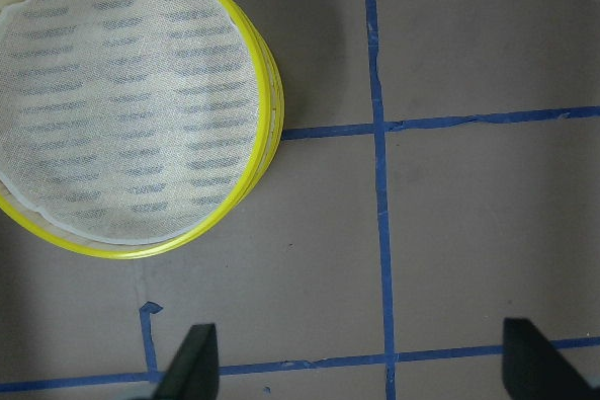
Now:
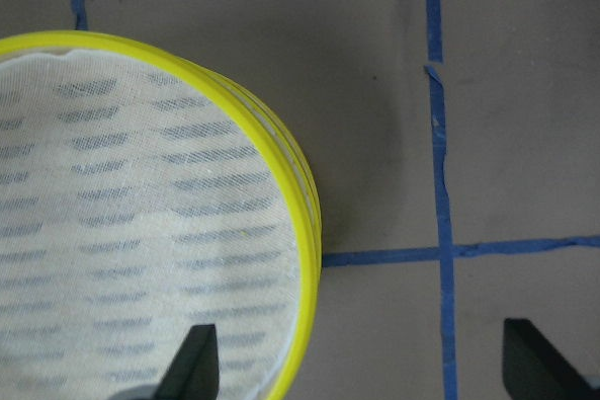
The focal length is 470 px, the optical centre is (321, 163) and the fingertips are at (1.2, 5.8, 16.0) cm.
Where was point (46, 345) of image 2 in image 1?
[86, 169]
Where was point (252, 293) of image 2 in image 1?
[230, 129]
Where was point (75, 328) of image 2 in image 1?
[107, 156]
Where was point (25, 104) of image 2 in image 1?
out of view
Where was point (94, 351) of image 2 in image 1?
[120, 172]
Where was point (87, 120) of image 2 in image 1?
[114, 7]
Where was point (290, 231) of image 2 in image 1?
[255, 84]
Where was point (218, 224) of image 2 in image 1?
[205, 80]
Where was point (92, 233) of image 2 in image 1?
[118, 88]
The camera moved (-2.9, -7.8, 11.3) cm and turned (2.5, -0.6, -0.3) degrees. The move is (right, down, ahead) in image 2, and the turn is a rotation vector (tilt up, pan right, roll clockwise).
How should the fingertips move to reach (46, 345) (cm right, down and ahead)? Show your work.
Same point in image 1: (86, 169)
Lens distortion: small
Corrected for the turn = (86, 169) rotated by (-2.5, 0.6, 0.3) degrees = (92, 188)
Shift in y = 188 - 345 = -157 px
Pixels from centre = 188 - 163 = 25 px
Depth = (focal length · move down - pixels from centre · move ahead) / shift = (470 · (-7.8) - 25 · 11.3) / (-157) = (-3666 - 282.5) / (-157) = -3948.5 / (-157) = 25.1 cm
Right of the camera = (x - centre x) · depth / focal length = (46 - 321) · 25.1 / 470 = -14.7 cm
Down from the camera = (y - centre y) · depth / focal length = (345 - 163) · 25.1 / 470 = 9.7 cm
Offset = (right, down, depth) - fingertips = (-14.7, 9.7, 25.1) - (1.2, 5.8, 16.0) = (-15.9, 3.9, 9.1) cm
Would the fingertips close on that exact spot? no
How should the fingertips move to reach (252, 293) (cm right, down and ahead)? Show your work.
Same point in image 1: (230, 129)
Lens distortion: small
Corrected for the turn = (230, 129) rotated by (-2.5, 0.6, 0.3) degrees = (235, 149)
Shift in y = 149 - 293 = -144 px
Pixels from centre = 149 - 163 = -14 px
Depth = (focal length · move down - pixels from centre · move ahead) / shift = (470 · (-7.8) - (-14) · 11.3) / (-144) = (-3666 - (-158.2)) / (-144) = -3507.8 / (-144) = 24.4 cm
Right of the camera = (x - centre x) · depth / focal length = (252 - 321) · 24.4 / 470 = -3.6 cm
Down from the camera = (y - centre y) · depth / focal length = (293 - 163) · 24.4 / 470 = 6.7 cm
Offset = (right, down, depth) - fingertips = (-3.6, 6.7, 24.4) - (1.2, 5.8, 16.0) = (-4.8, 0.9, 8.4) cm
Would the fingertips close on that exact spot? no
